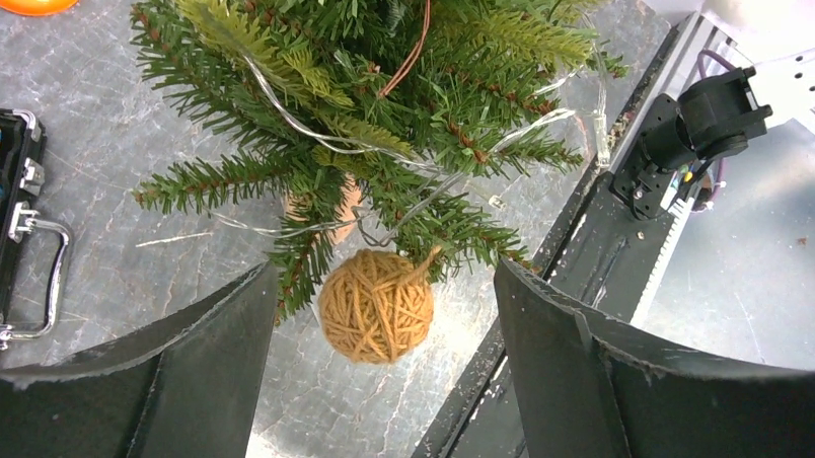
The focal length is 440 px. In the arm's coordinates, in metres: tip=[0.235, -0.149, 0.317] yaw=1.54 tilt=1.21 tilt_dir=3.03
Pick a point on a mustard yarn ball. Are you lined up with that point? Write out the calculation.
Mustard yarn ball: at (375, 306)
Going straight down, the gripper lands at: (366, 289)
Gap right in the image ~ 0.004 m
Gap up in the image ~ -0.007 m
Image right, in the arm's axes = (cos(yaw), sin(yaw)) = (cos(1.54), sin(1.54)) = (0.031, 1.000)
Image up, in the arm's axes = (-sin(yaw), cos(yaw)) = (-1.000, 0.031)
Move = gap right * image right + gap up * image up = 0.004 * (0.031, 1.000) + (-0.007) * (-1.000, 0.031) = (0.007, 0.004) m
Goal = tip + move = (0.235, -0.149) + (0.007, 0.004) = (0.242, -0.145) m
Length of the move = sqrt(0.007**2 + 0.004**2) = 0.008 m
Lined up (within 0.02 m)? 0.008 < 0.02, so yes
